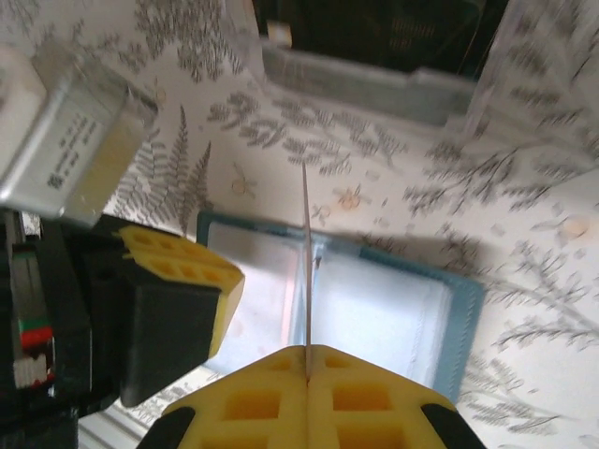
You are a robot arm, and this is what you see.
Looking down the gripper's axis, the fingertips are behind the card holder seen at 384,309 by 3 in.
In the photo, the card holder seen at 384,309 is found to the right of the gripper.
